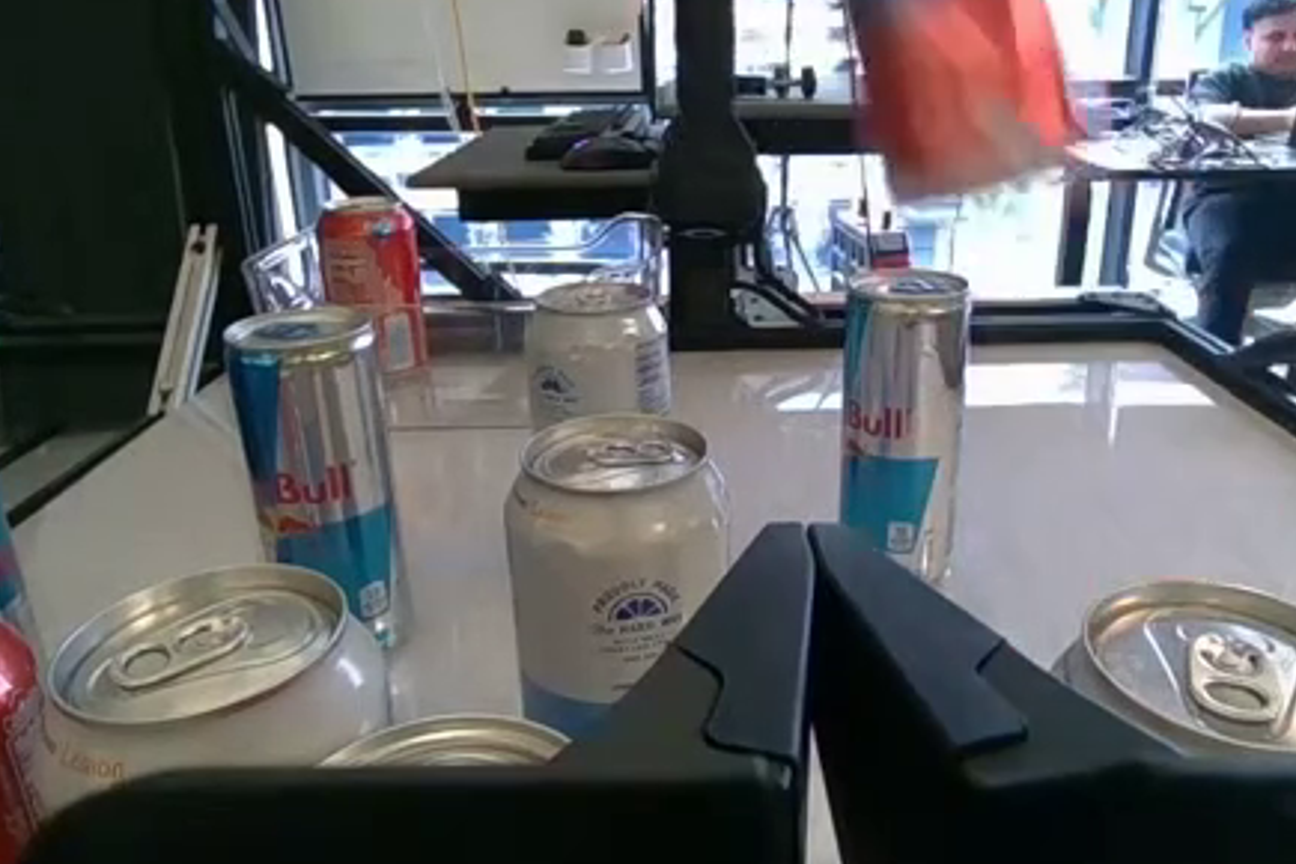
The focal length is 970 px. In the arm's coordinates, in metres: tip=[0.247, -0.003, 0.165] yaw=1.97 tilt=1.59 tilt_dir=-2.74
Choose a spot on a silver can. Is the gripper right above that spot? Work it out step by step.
Silver can: pixel (618, 502)
Where the gripper would land: below the picture
Gap right in the picture ≈ -0.038 m
Gap up in the picture ≈ 0.136 m
Picture right, in the arm's axes = (cos(yaw), sin(yaw)) = (cos(1.97), sin(1.97)) = (-0.389, 0.921)
Picture up, in the arm's axes = (-sin(yaw), cos(yaw)) = (-0.921, -0.389)
Move = gap right · picture right + gap up · picture up = -0.038 · (-0.389, 0.921) + 0.136 · (-0.921, -0.389) = (-0.110, -0.088) m
New position = tip + move = (0.247, -0.003) + (-0.110, -0.088) = (0.137, -0.091) m
Distance to move = √((-0.110)² + (-0.088)²) = 0.141 m
Lined up (within 0.02 m)? 0.141 ≥ 0.02, so no
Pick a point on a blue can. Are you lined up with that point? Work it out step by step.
Blue can: pixel (299, 353)
Where the gripper would land: below the picture
Gap right in the picture ≈ -0.156 m
Gap up in the picture ≈ 0.215 m
Picture right, in the arm's axes = (cos(yaw), sin(yaw)) = (cos(1.97), sin(1.97)) = (-0.389, 0.921)
Picture up, in the arm's axes = (-sin(yaw), cos(yaw)) = (-0.921, -0.389)
Move = gap right · picture right + gap up · picture up = -0.156 · (-0.389, 0.921) + 0.215 · (-0.921, -0.389) = (-0.137, -0.227) m
New position = tip + move = (0.247, -0.003) + (-0.137, -0.227) = (0.110, -0.230) m
Distance to move = √((-0.137)² + (-0.227)²) = 0.265 m
Lined up (within 0.02 m)? 0.265 ≥ 0.02, so no
